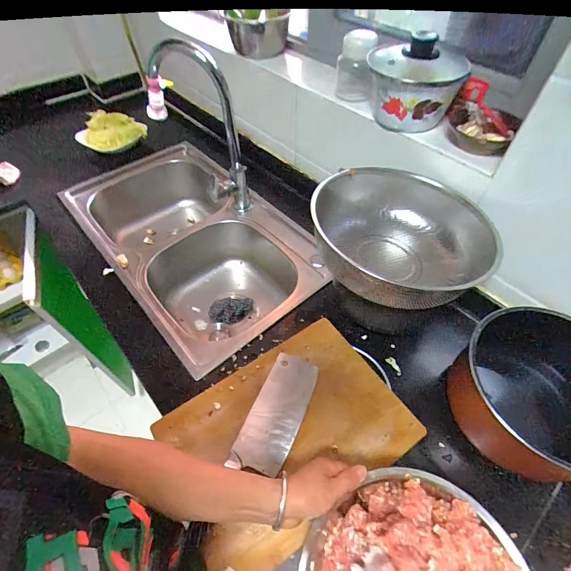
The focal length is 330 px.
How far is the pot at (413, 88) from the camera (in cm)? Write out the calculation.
Endpoints: (367, 65), (471, 65)
Physical span ≈ 18.9 cm
Span in pixels = 471 − 367 = 104 px
Distance = focal length × physical span / span in pixels = 330 × 18.9 / 104 = 60.0 cm
